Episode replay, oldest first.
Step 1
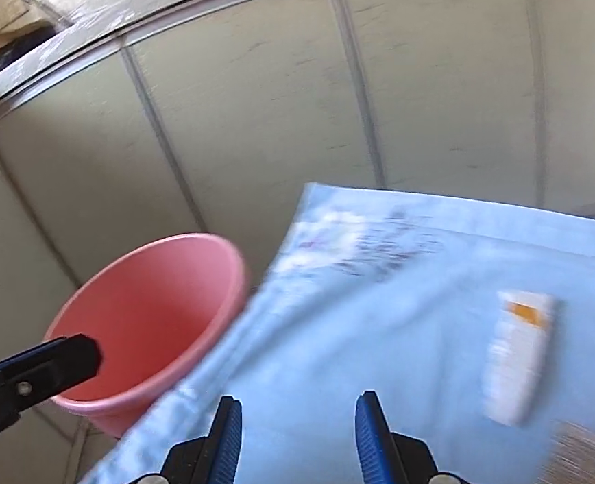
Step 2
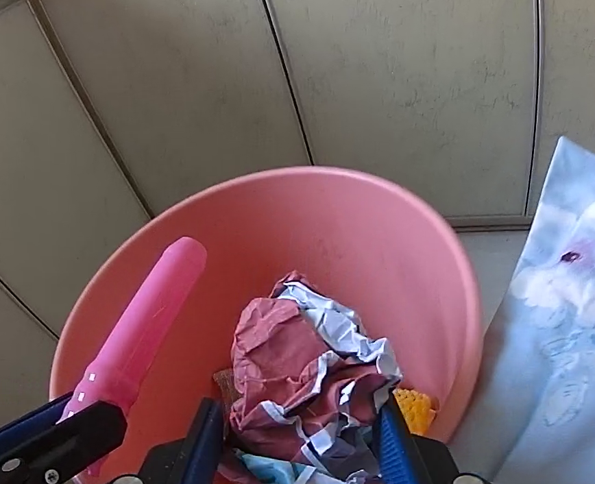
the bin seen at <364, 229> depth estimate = 0.260 m
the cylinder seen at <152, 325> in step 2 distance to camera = 0.165 m
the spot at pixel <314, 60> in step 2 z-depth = 0.610 m
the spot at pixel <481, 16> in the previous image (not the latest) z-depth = 0.686 m
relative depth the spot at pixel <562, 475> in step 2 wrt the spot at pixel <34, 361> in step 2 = -0.422 m
